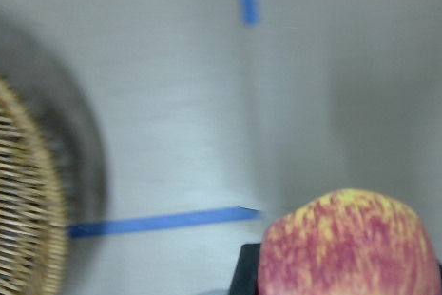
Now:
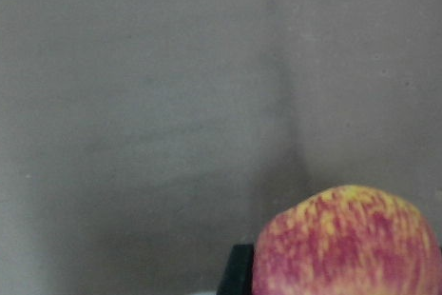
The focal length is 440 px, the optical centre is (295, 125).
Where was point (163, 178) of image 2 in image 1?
out of view
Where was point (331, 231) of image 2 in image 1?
moved
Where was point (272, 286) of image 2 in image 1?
moved
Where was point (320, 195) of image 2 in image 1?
moved
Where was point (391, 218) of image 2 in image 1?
moved
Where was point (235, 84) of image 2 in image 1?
out of view
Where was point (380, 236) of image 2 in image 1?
moved
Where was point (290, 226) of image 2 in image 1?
moved
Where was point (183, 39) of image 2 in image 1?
out of view
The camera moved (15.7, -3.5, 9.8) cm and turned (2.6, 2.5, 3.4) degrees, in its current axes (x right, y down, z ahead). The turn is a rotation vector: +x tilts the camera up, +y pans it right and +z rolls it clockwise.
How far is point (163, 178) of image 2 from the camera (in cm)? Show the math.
In image 1: out of view, so can't triangulate
Depth by eye ≈ 16.0 cm
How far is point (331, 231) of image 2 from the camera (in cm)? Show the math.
In image 1: it moved, so can't triangulate
Depth by eye ≈ 11.7 cm
